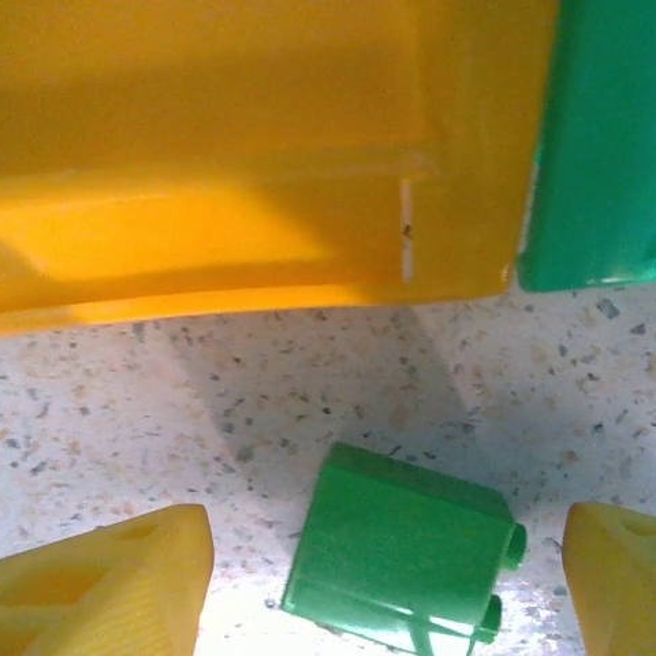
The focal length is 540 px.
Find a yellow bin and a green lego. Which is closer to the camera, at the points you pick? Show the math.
Yellow bin: pixel (111, 194), depth ≈ 7.1 cm
Green lego: pixel (406, 545), depth ≈ 10.2 cm
Depths: 7.1 < 10.2
Closer: yellow bin
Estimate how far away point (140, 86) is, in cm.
11.0
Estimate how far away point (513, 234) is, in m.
0.071
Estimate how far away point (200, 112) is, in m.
0.110
